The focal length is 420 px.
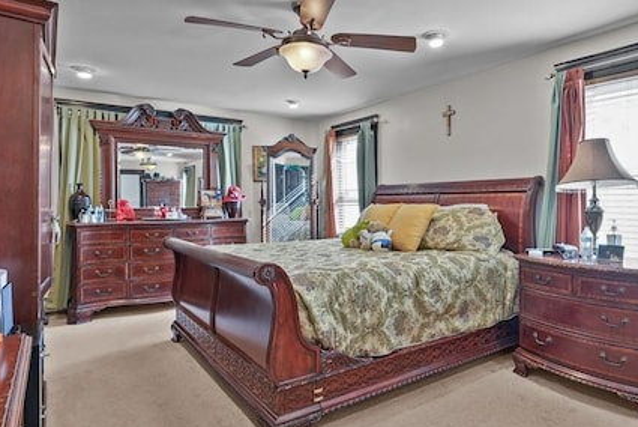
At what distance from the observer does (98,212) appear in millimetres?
4973

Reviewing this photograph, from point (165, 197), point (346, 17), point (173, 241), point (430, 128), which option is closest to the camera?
point (346, 17)

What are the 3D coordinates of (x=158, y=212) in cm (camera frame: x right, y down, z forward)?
(-190, -1, 544)

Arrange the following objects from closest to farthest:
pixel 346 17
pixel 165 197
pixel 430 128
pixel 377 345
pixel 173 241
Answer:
pixel 377 345 → pixel 346 17 → pixel 173 241 → pixel 430 128 → pixel 165 197

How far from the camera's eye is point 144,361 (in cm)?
335

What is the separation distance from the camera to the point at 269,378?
2147 millimetres

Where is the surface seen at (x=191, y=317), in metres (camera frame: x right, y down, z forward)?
(-0.96, 0.81, 3.44)

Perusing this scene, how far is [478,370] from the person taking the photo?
284cm

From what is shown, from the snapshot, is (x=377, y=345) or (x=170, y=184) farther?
(x=170, y=184)

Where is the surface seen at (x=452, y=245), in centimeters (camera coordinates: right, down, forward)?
(107, 26, 322)

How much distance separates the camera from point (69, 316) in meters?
4.57

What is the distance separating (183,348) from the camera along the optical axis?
3.61 metres

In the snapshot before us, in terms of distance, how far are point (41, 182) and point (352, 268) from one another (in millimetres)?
1490

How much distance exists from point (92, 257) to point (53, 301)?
758mm

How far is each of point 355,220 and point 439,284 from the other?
318cm

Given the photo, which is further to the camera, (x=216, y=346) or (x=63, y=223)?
(x=63, y=223)

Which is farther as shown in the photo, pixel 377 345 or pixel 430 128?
pixel 430 128

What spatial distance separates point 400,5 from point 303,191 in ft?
12.6

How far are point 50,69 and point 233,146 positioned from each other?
11.9 feet

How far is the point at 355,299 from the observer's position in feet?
7.69

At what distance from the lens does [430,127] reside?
4.54m

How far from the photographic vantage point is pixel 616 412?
2.14m

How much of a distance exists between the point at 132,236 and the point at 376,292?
3.30m
